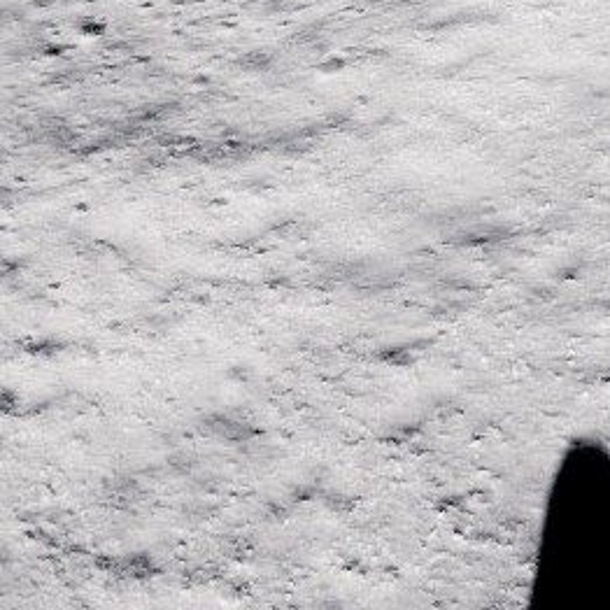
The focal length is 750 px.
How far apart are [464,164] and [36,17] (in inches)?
469

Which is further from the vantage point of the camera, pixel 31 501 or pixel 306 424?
pixel 31 501

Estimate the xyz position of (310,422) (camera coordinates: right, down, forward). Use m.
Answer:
(0.10, 1.46, 9.49)

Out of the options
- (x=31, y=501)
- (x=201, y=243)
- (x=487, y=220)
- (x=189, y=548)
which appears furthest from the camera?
(x=201, y=243)

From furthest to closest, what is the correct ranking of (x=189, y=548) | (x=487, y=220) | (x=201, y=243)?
(x=201, y=243), (x=487, y=220), (x=189, y=548)

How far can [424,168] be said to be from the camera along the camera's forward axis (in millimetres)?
10833

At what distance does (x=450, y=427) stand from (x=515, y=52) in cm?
600

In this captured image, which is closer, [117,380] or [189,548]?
[189,548]

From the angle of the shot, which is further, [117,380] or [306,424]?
[117,380]

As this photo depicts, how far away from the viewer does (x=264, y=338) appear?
10507mm

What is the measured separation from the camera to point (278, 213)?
38.0ft

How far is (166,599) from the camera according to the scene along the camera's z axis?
9.04 m

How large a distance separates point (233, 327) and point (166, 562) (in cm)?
326

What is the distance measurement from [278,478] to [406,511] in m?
1.71

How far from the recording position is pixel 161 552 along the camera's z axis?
9.39 metres

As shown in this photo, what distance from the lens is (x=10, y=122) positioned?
15.6m

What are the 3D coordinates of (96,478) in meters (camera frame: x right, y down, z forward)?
(-2.82, 2.34, 10.42)

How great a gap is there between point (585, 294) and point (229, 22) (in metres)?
9.28

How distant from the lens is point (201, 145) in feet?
42.8

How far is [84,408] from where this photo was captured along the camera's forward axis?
1111 centimetres

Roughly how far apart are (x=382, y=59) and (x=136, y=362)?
249 inches

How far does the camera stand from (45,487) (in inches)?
420

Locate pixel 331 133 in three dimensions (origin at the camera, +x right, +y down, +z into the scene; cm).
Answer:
(46, -280, 1196)
